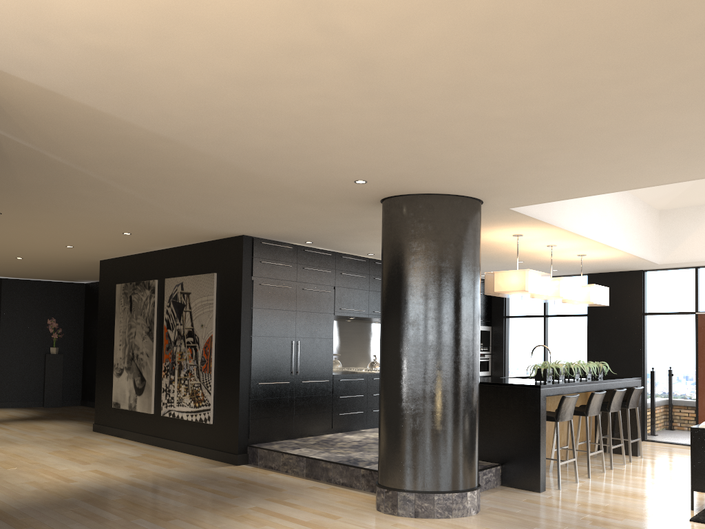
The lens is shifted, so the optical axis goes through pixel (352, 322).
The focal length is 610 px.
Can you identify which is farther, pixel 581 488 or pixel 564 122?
pixel 581 488

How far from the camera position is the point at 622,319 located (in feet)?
32.6

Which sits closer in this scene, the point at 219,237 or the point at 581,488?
the point at 581,488

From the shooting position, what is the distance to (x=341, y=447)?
23.8ft

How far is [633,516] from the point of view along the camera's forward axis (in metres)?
5.26

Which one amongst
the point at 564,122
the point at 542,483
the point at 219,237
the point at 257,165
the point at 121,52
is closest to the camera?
the point at 121,52

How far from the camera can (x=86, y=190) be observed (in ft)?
17.3

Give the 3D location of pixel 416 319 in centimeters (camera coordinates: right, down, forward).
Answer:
(54, -3, 516)

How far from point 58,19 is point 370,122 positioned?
1691 mm

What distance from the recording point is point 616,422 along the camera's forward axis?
27.7ft

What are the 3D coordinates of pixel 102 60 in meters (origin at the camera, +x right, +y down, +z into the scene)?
(-1.17, -1.22, 2.84)

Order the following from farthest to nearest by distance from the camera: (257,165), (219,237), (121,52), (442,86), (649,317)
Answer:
1. (649,317)
2. (219,237)
3. (257,165)
4. (442,86)
5. (121,52)

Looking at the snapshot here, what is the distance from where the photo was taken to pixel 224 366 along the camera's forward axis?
741 centimetres

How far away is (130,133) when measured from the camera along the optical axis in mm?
3829

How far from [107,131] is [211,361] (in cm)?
412

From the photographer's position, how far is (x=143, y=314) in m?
8.70

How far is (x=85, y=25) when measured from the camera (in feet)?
8.29

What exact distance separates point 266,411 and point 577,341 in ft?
19.3

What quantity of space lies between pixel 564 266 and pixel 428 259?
518 cm

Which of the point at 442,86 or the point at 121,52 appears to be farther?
the point at 442,86

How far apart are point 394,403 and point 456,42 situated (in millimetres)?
3206

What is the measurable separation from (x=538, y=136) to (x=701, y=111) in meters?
0.87

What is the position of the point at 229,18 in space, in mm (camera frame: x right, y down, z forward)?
(-496, -1226, 2453)
